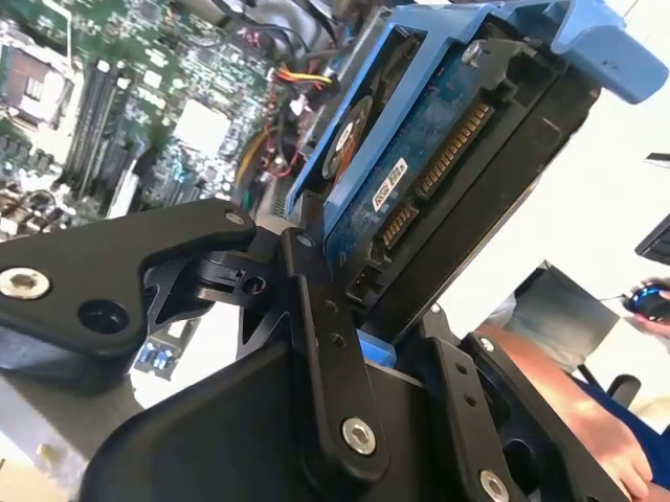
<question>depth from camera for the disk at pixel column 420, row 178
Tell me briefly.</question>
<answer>I'd say 98 millimetres.</answer>
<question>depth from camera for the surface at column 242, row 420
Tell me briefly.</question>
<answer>I'd say 64 millimetres.</answer>
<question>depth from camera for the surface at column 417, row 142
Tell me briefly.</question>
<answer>I'd say 104 millimetres.</answer>
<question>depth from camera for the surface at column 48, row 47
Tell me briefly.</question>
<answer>I'd say 386 millimetres.</answer>
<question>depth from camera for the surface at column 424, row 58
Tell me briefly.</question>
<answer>I'd say 113 millimetres.</answer>
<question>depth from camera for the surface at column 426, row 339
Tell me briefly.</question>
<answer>I'd say 104 millimetres.</answer>
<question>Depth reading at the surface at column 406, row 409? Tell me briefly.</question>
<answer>Estimated at 84 millimetres.</answer>
